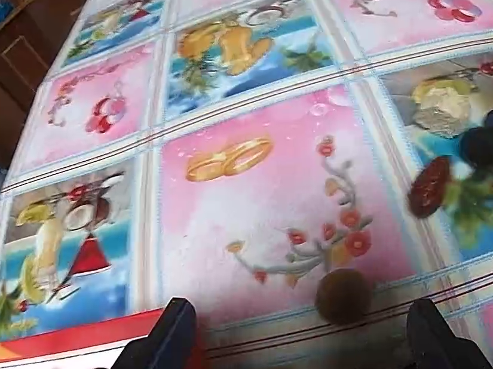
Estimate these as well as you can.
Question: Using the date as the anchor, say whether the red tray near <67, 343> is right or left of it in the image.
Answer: Left.

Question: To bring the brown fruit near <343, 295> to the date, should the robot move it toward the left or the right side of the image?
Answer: Right.

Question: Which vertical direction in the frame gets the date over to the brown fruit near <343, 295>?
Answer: Down.

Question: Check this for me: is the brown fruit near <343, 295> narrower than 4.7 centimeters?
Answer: Yep.

